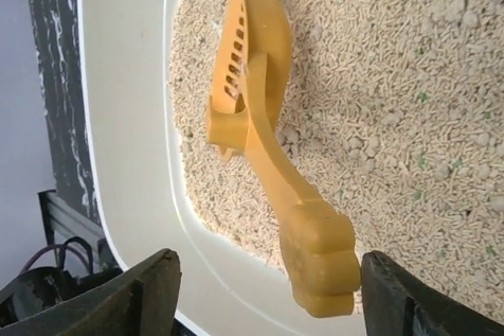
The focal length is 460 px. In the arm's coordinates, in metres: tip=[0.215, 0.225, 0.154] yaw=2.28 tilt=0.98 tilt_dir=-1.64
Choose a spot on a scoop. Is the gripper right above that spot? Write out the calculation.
Scoop: at (255, 42)
Spot straight below the gripper: (303, 248)
Error right in the picture ≈ -0.103 m
Error up in the picture ≈ 0.079 m
Picture right, in the arm's axes = (cos(yaw), sin(yaw)) = (cos(2.28), sin(2.28)) = (-0.651, 0.759)
Picture up, in the arm's axes = (-sin(yaw), cos(yaw)) = (-0.759, -0.651)
Move = error right × picture right + error up × picture up = -0.103 × (-0.651, 0.759) + 0.079 × (-0.759, -0.651) = (0.007, -0.130) m
New position = tip + move = (0.215, 0.225) + (0.007, -0.130) = (0.222, 0.095) m
Length of the move = √(0.007² + (-0.130)²) = 0.130 m
Lined up (within 0.02 m)? 0.130 ≥ 0.02, so no
